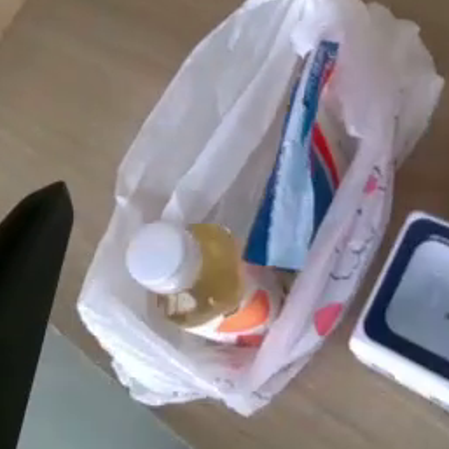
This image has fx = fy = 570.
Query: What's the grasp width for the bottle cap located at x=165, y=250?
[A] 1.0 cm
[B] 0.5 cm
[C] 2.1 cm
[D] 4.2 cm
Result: [D]
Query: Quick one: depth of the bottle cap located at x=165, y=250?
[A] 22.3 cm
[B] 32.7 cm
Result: [B]
